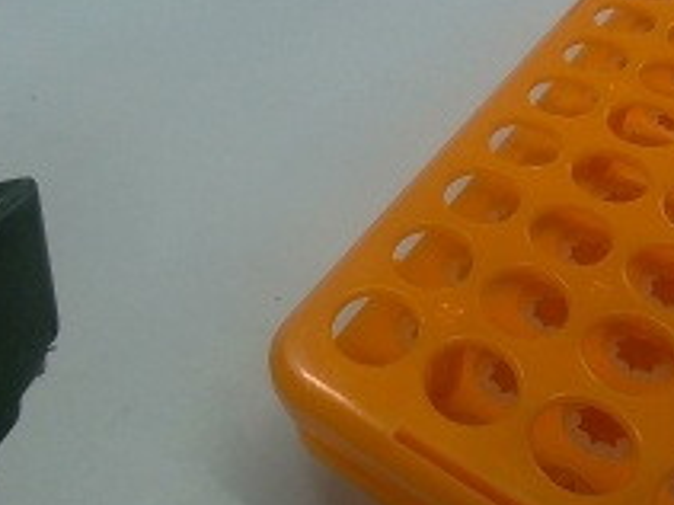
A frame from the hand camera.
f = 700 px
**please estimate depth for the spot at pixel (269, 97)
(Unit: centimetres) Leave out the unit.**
27.9

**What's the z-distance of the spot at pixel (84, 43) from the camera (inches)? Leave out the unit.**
12.3

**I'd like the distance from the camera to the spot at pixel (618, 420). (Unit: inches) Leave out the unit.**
5.1

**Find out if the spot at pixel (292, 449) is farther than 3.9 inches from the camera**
Yes.

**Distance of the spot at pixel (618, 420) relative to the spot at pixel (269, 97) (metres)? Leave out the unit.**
0.193

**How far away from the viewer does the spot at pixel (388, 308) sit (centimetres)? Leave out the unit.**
15.1

